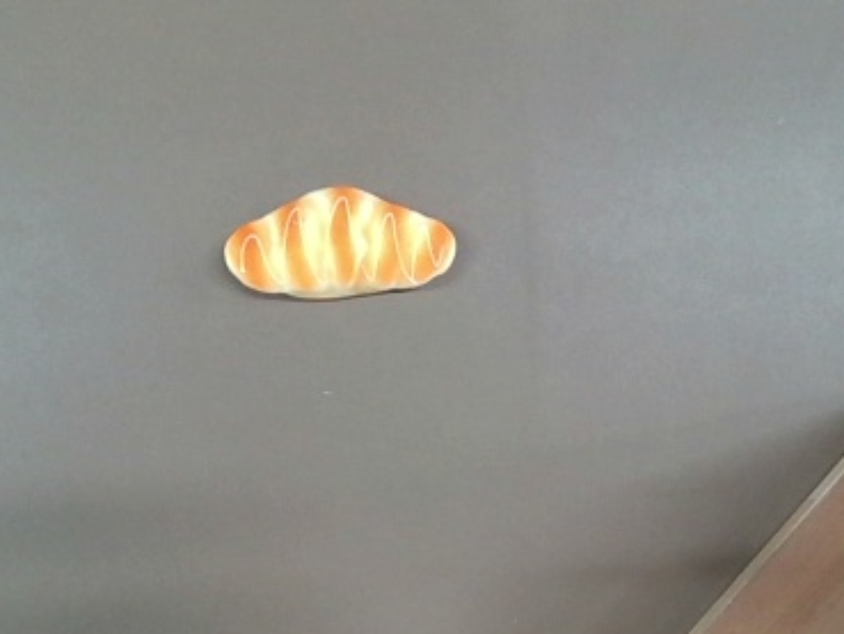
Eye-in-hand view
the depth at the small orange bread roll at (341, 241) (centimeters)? 50.5 centimeters
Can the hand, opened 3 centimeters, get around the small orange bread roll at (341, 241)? no
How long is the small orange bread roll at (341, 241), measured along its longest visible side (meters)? 0.130 meters
